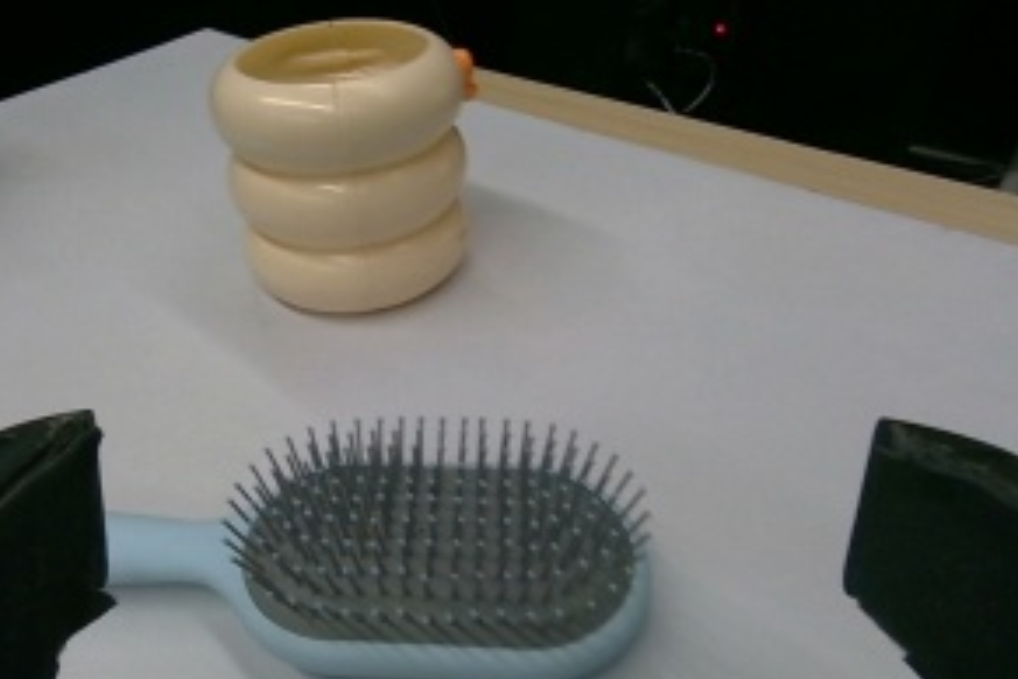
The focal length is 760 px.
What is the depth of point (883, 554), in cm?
8.2
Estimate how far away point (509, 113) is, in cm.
48.8
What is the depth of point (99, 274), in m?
0.380
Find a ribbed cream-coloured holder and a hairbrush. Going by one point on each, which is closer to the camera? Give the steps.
Ribbed cream-coloured holder: at (341, 92), depth ≈ 27.3 cm
Hairbrush: at (428, 551), depth ≈ 20.5 cm
Depths: 20.5 < 27.3
Closer to the camera: hairbrush
